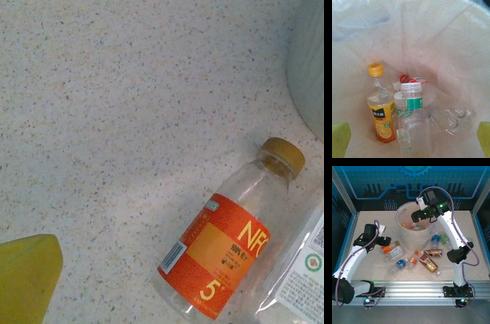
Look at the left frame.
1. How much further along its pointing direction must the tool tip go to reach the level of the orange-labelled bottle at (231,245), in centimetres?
Around 8.7 cm.
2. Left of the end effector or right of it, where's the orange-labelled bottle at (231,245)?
Right.
